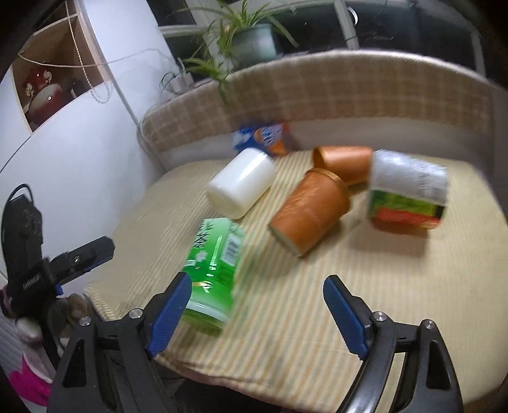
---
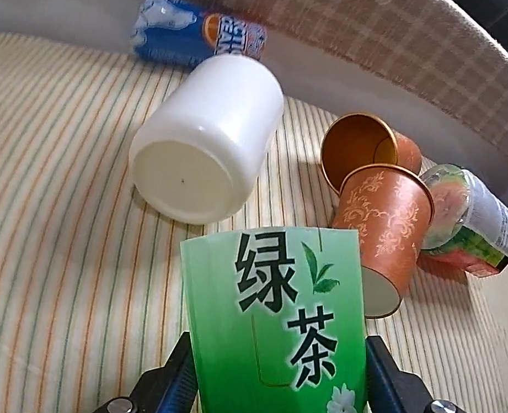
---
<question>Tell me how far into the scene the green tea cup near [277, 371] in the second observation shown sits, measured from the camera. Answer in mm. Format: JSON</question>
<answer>{"estimate_mm": 82}</answer>
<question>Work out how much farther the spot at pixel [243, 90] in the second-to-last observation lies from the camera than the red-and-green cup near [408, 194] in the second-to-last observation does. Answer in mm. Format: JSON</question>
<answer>{"estimate_mm": 190}</answer>
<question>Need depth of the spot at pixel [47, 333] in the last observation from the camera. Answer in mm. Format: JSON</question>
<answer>{"estimate_mm": 131}</answer>
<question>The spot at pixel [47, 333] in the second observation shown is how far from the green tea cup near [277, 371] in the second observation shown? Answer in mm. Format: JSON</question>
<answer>{"estimate_mm": 117}</answer>
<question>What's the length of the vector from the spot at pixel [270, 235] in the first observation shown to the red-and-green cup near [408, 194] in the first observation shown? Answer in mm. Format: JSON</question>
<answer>{"estimate_mm": 183}</answer>
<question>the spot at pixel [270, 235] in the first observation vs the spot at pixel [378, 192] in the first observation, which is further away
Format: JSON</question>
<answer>{"estimate": "spot at pixel [270, 235] in the first observation"}</answer>
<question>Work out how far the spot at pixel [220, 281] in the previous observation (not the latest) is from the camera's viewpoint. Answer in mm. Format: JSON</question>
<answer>{"estimate_mm": 185}</answer>
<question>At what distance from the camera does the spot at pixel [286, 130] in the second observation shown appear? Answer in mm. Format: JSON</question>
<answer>{"estimate_mm": 317}</answer>
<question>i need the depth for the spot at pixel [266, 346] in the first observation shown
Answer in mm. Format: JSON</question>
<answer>{"estimate_mm": 167}</answer>
